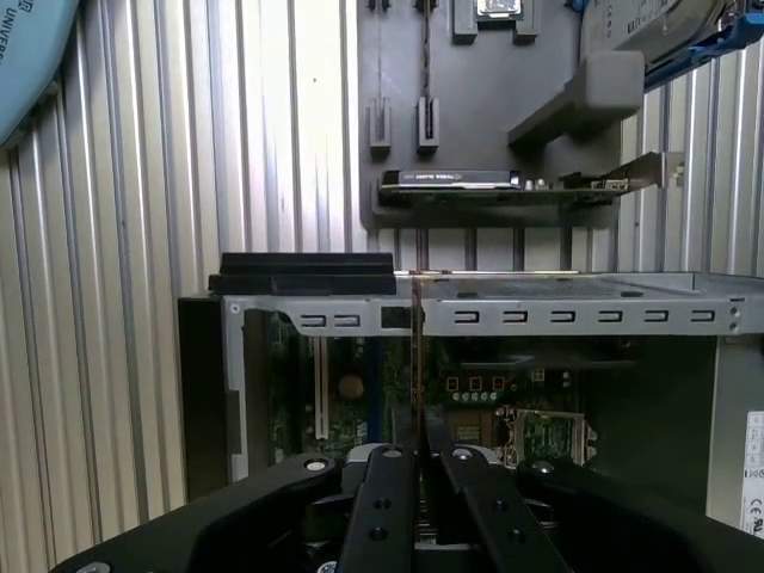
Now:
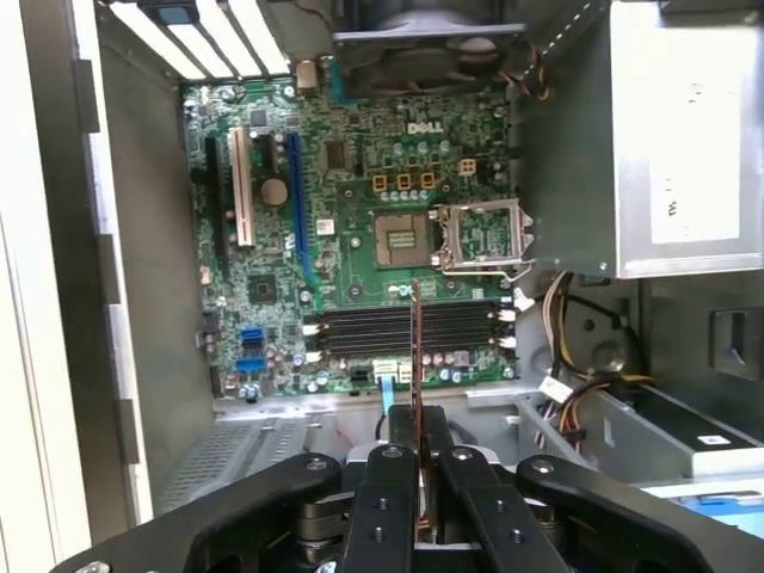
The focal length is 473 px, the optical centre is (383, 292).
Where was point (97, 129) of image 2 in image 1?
[238, 450]
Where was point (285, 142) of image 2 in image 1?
[365, 345]
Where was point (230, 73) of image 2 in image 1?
hidden
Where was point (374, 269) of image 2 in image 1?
hidden
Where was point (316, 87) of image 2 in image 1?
hidden
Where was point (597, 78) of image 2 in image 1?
[693, 392]
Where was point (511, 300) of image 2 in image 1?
hidden
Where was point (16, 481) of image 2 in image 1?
out of view
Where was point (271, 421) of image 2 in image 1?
out of view
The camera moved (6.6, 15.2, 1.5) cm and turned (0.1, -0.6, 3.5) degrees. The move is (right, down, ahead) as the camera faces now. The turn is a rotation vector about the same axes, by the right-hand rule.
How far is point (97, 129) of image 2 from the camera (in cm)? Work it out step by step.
Match in image 1: (238, 450)
Lens distortion: small
Corrected for the turn = (238, 450) rotated by (-0.1, 0.6, -3.5) degrees = (253, 459)
Shift in y = 459 − 129 = 330 px
Pixels from centre = 459 − 292 = 167 px
Depth = (focal length × move down − pixels from centre × move ahead) / shift = (473 × 15.2 − 167 × 1.5) / 330 = (7189.6 − 250.5) / 330 = 6939.1 / 330 = 21.0 cm
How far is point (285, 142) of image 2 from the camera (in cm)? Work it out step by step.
Match in image 1: (365, 345)
Lens distortion: small
Corrected for the turn = (365, 345) rotated by (-0.1, 0.6, -3.5) degrees = (373, 347)
Shift in y = 347 − 142 = 205 px
Pixels from centre = 347 − 292 = 55 px
Depth = (focal length × move down − pixels from centre × move ahead) / shift = (473 × 15.2 − 55 × 1.5) / 205 = (7189.6 − 82.5) / 205 = 7107.1 / 205 = 34.7 cm
